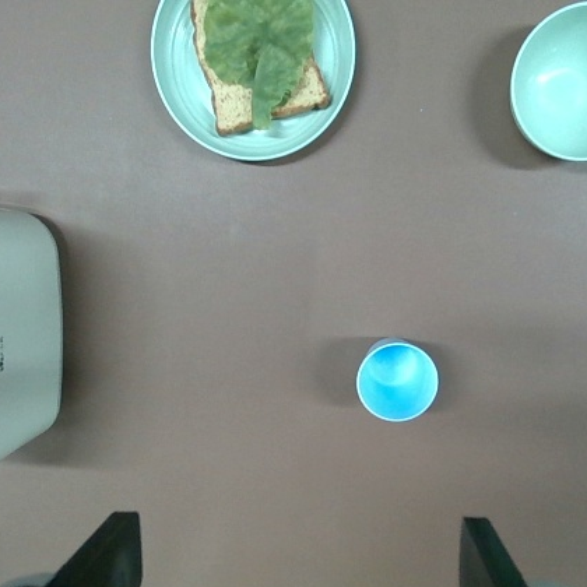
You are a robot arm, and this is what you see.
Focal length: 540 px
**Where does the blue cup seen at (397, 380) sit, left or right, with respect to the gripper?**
right

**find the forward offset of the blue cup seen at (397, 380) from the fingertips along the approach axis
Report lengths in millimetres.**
422

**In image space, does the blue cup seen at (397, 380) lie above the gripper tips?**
yes

